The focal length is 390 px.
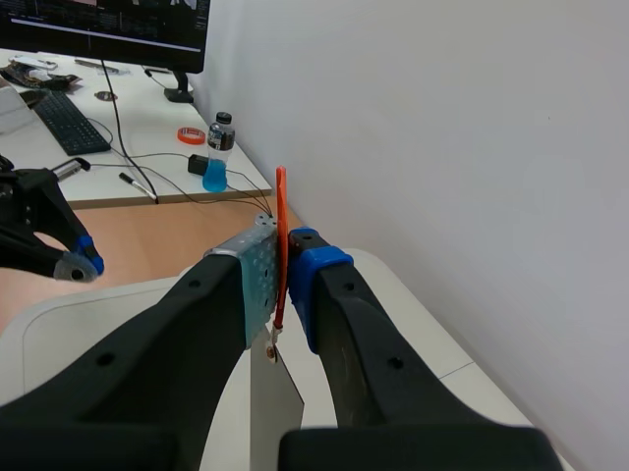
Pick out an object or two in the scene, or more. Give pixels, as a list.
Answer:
- orange handle [281, 221]

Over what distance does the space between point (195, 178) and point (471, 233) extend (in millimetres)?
770

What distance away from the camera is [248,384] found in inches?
17.28

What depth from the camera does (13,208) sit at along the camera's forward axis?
284mm

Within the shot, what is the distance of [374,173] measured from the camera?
849 mm

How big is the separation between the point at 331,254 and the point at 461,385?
0.507m

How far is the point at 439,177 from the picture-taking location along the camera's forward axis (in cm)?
71.8

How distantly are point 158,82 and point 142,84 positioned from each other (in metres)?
0.078

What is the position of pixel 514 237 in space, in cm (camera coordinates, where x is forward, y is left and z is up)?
(61.9, -31.4, -0.8)

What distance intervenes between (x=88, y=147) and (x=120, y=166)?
104 millimetres

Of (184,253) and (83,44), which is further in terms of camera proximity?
(83,44)

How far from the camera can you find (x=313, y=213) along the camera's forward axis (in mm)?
1053

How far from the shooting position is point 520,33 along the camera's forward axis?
57.1 cm

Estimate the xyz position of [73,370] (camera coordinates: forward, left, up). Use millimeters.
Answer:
(60, 39, -22)

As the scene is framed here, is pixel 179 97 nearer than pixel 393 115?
No

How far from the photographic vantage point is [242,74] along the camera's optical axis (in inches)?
50.09

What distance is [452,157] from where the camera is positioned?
690mm

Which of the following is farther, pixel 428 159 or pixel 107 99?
pixel 107 99
